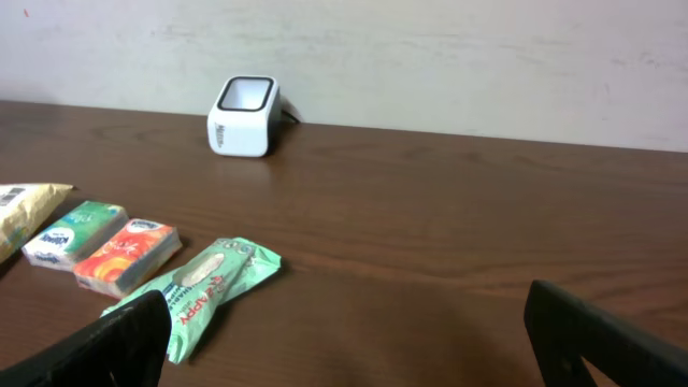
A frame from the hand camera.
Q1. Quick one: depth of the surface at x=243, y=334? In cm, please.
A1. Roughly 26.6 cm.

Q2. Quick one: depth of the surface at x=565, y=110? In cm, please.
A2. Roughly 52.9 cm.

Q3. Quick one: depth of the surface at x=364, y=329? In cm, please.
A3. Roughly 27.0 cm.

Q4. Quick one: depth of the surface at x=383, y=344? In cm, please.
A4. Roughly 26.0 cm.

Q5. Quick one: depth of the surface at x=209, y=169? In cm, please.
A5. Roughly 47.9 cm.

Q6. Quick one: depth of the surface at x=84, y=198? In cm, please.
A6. Roughly 41.7 cm.

